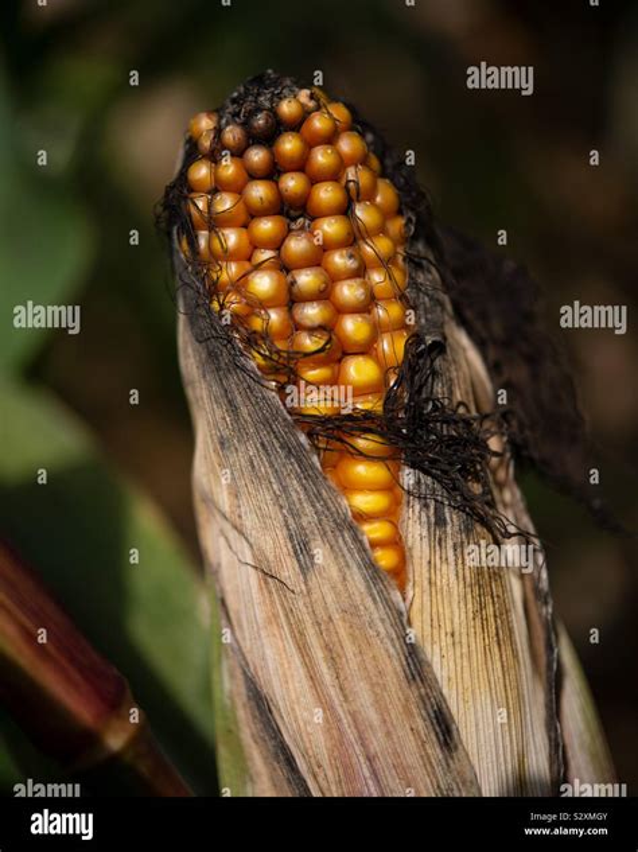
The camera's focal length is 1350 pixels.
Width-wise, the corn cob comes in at 4 cm.
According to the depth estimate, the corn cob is 26 cm from the camera.
